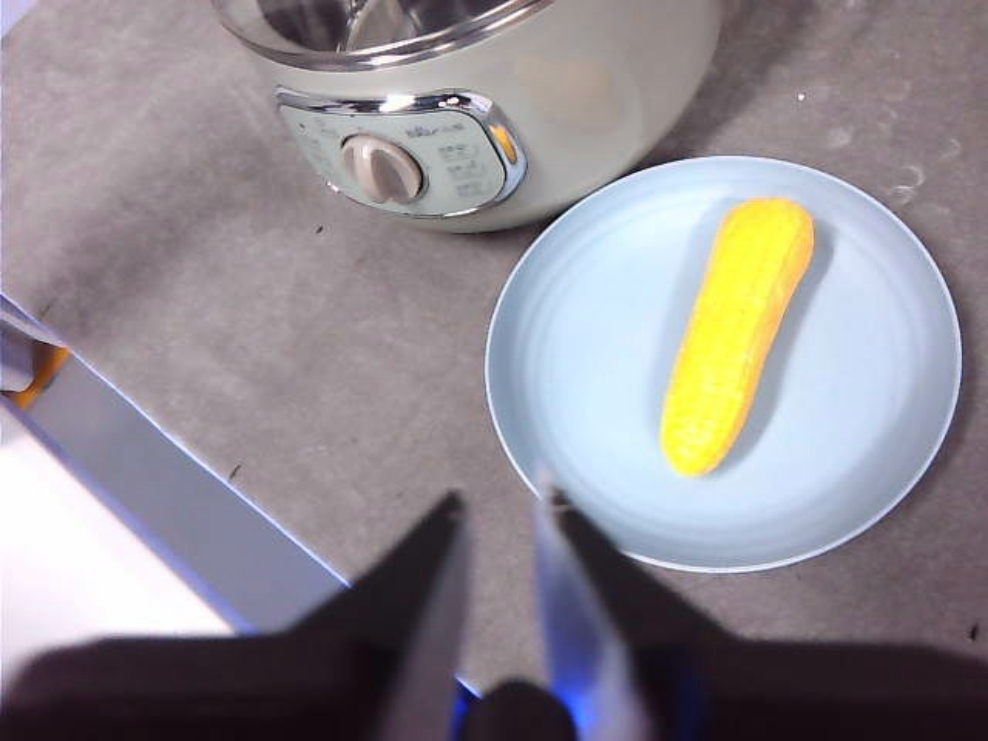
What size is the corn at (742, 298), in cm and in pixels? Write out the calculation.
True span: about 12.9 cm
Edge pixels: (674, 469), (782, 200)
Apparent span = sqrt((782 - 674)^2 + (469 - 200)^2) = 290 px
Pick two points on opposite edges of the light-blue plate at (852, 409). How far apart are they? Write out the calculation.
True span: about 19.8 cm
Edge pixels: (541, 237), (914, 484)
Apparent span = sqrt((914 - 541)^2 + (484 - 237)^2) = 447 px
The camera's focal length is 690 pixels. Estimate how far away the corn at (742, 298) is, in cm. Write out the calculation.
Distance from the camera = focal length * true span / apparent span = 690 * 12.9 / 290 = 30.7 cm
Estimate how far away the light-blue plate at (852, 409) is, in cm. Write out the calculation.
Distance from the camera = focal length * true span / apparent span = 690 * 19.8 / 447 = 30.6 cm
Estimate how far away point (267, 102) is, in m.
0.51
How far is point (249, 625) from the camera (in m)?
0.35
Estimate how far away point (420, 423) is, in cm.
36.0
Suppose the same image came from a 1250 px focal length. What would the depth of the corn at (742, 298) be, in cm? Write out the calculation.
Distance from the camera = focal length * true span / apparent span = 1250 * 12.9 / 290 = 55.6 cm
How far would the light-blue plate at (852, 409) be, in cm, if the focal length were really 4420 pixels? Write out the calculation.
Distance from the camera = focal length * true span / apparent span = 4420 * 19.8 / 447 = 195.8 cm
